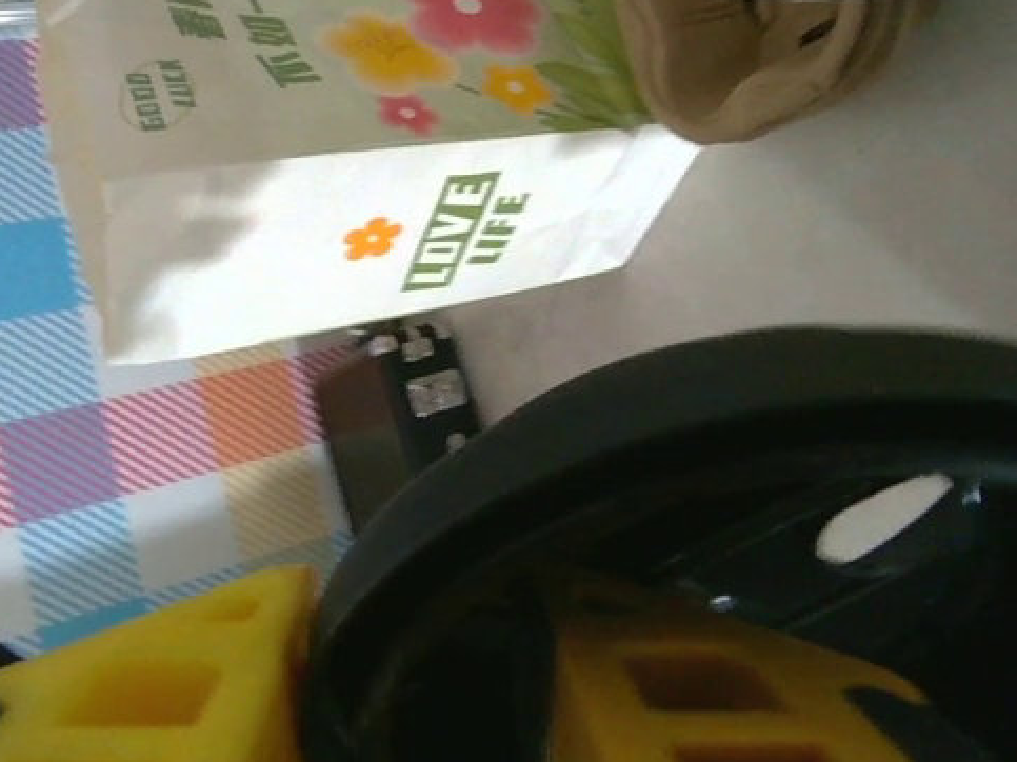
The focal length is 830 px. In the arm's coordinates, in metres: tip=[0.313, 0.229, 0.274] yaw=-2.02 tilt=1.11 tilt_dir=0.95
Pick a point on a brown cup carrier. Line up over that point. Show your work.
Brown cup carrier: at (716, 62)
Where the gripper would land: right of the image
Error right in the image ~ -0.172 m
Error up in the image ~ 0.051 m
Image right, in the arm's axes = (cos(yaw), sin(yaw)) = (cos(-2.02), sin(-2.02)) = (-0.434, -0.901)
Image up, in the arm's axes = (-sin(yaw), cos(yaw)) = (0.901, -0.434)
Move = error right * image right + error up * image up = -0.172 * (-0.434, -0.901) + 0.051 * (0.901, -0.434) = (0.121, 0.133) m
New position = tip + move = (0.313, 0.229) + (0.121, 0.133) = (0.434, 0.362) m
Distance to move = sqrt(0.121**2 + 0.133**2) = 0.180 m
Lined up already (within 0.02 m)? 0.180 >= 0.02, so no
